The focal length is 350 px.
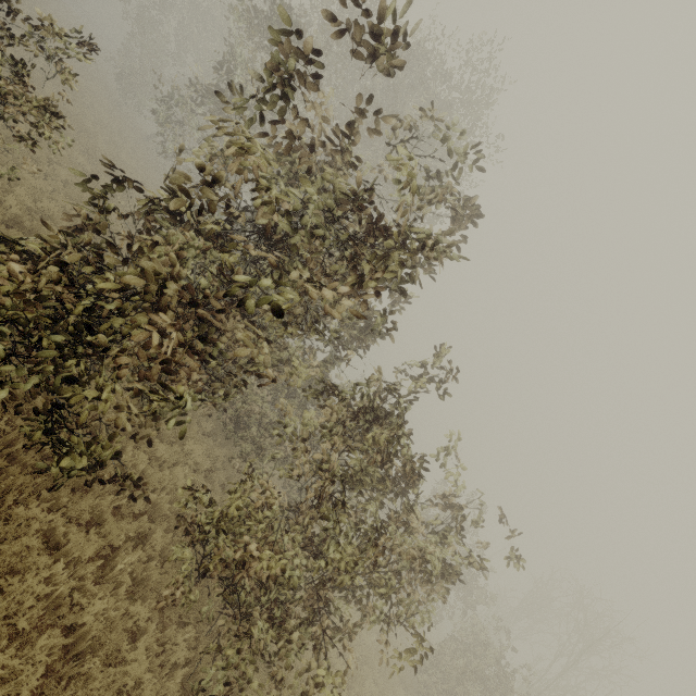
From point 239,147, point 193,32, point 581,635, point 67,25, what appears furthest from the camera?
point 67,25

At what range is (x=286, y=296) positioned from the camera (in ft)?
8.73

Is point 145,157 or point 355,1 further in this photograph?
point 145,157

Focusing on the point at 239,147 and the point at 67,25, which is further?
the point at 67,25

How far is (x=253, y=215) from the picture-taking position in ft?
17.1

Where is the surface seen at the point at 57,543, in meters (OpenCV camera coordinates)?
(-4.13, 2.77, 4.94)

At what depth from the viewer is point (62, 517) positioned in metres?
5.34

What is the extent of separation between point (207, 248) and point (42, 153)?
1028 centimetres

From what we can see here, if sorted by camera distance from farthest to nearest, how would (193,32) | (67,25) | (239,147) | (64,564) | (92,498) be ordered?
(67,25)
(193,32)
(92,498)
(64,564)
(239,147)

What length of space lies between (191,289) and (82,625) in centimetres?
486

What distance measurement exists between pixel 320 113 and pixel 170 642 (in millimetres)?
8128

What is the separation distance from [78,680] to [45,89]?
2046 centimetres

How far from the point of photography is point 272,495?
5027mm

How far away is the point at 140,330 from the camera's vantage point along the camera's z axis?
15.0 feet

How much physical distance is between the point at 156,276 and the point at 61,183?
11.6m

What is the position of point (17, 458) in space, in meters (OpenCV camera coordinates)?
(-4.79, 1.60, 5.05)

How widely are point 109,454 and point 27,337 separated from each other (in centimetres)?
160

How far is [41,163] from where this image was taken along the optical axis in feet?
34.8

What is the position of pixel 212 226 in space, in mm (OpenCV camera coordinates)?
(-1869, -1674, 4805)

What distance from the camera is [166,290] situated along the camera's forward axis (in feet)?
10.7

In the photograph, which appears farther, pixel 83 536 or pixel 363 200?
pixel 83 536

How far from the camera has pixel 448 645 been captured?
1628cm

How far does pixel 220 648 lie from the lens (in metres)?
4.72
